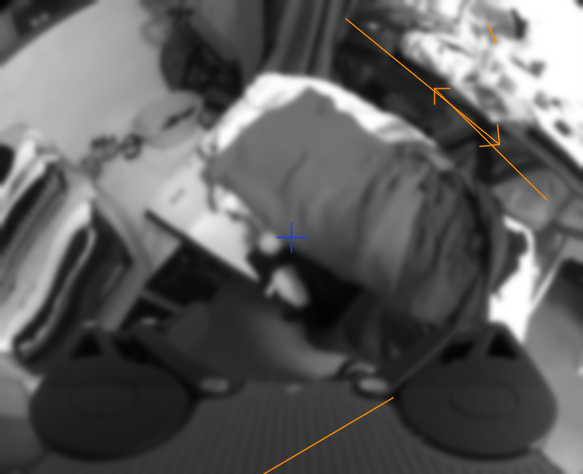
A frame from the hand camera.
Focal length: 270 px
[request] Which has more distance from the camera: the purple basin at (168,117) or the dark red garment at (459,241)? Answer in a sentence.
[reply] The purple basin is farther.
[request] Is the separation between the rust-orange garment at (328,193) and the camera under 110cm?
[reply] Yes
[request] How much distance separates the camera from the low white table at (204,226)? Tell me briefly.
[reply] About 57.8cm from the camera.
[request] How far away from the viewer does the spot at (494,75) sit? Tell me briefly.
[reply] Estimated at 58.9cm.
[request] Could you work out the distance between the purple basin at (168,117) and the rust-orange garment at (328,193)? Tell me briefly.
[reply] Best guess: 150.4cm.
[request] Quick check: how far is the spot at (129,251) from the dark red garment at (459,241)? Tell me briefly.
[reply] approx 73.6cm
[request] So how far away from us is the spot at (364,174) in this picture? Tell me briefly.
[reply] 52.3cm from the camera.
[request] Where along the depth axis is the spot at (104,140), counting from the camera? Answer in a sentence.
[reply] It's 138.8cm away.
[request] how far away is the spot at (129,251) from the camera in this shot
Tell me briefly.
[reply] Somewhere near 57.9cm.
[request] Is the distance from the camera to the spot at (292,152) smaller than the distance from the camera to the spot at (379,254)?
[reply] No
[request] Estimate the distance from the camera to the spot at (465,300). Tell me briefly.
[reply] Approximately 43.6cm.
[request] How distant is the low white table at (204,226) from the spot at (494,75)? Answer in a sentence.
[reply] That's roughly 100.5cm.
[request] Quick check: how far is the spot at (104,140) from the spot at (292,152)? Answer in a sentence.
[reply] It's about 157.1cm.
